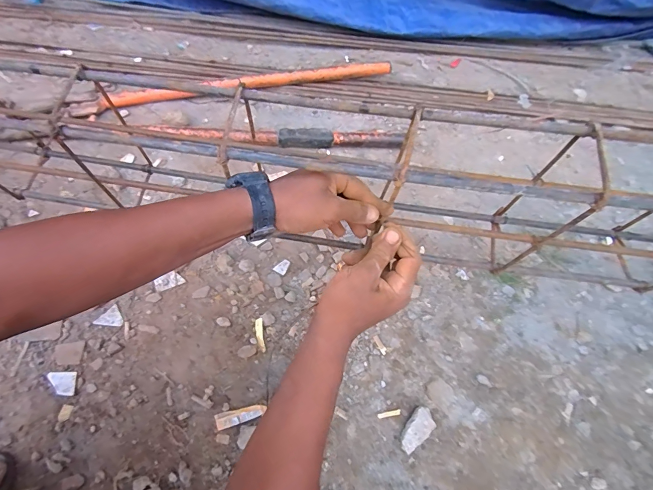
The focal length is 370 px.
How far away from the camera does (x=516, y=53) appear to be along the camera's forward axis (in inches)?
41.53

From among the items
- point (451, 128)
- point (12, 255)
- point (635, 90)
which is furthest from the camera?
point (635, 90)

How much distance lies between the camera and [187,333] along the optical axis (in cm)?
63.1

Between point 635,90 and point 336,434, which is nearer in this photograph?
point 336,434

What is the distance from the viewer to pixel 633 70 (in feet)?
3.502

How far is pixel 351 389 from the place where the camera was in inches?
24.60

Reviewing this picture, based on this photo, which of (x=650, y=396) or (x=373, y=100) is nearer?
(x=650, y=396)

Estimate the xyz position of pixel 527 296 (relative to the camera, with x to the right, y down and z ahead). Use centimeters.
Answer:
(37.3, 9.7, 72.3)

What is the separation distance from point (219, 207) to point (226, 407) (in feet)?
1.321

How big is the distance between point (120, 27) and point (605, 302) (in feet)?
4.345

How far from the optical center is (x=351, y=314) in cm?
36.6

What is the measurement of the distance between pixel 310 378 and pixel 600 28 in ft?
4.044

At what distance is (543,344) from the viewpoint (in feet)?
2.253

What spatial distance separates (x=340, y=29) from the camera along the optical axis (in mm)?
1010

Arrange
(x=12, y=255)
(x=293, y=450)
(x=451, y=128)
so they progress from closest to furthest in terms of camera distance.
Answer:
(x=12, y=255) < (x=293, y=450) < (x=451, y=128)

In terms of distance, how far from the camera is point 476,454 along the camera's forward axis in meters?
0.585

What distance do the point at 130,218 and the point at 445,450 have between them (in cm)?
57.4

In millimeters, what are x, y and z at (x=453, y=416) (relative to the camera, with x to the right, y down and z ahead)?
(205, 280, 618)

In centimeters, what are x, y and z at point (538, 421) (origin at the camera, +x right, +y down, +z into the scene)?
(33.5, 28.3, 61.7)

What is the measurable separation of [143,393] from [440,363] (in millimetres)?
511

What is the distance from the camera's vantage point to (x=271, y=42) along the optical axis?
1.034 meters

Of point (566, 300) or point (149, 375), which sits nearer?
point (149, 375)

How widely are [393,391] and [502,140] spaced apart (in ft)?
2.074
